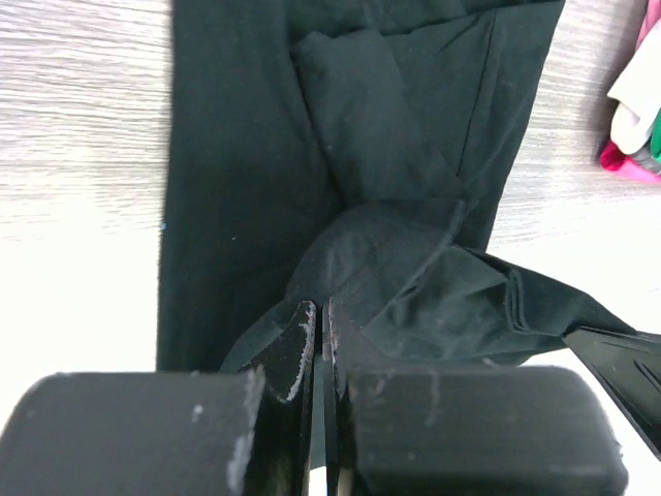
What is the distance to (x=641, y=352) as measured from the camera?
21.8 cm

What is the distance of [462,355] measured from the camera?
0.264m

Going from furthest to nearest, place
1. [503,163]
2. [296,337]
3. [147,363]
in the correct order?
[503,163]
[147,363]
[296,337]

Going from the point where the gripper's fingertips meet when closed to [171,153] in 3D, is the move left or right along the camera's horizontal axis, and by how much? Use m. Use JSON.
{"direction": "left", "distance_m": 0.085}

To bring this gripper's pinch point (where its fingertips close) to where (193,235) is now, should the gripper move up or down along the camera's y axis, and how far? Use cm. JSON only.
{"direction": "up", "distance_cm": 2.7}

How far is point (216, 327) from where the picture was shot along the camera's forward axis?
0.265 metres

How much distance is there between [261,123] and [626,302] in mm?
558

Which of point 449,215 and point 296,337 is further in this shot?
point 449,215

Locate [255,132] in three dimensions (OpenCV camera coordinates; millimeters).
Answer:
(-44, -69, 237)

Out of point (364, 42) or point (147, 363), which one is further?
point (147, 363)

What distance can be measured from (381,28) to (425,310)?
0.583 ft

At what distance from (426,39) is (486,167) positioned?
107 mm

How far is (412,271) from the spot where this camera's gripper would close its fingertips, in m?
0.067

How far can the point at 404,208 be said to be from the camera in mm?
236

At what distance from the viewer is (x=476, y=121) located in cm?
30.4

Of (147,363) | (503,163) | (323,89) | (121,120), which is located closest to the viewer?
(121,120)

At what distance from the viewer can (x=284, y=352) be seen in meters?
0.088

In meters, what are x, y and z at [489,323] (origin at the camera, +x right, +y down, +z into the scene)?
(0.098, 0.046, 0.252)

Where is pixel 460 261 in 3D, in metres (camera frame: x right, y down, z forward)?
(0.076, 0.007, 0.241)

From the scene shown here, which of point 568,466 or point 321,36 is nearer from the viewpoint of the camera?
point 568,466

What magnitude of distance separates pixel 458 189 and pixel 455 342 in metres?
0.117

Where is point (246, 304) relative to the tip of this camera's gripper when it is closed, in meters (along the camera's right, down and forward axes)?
(-0.053, 0.018, 0.119)

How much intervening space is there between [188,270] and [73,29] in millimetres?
135

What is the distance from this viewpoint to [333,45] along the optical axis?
22.5cm

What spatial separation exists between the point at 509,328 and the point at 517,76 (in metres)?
0.188

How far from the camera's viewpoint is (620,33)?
37.4 centimetres

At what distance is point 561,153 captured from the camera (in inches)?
15.18
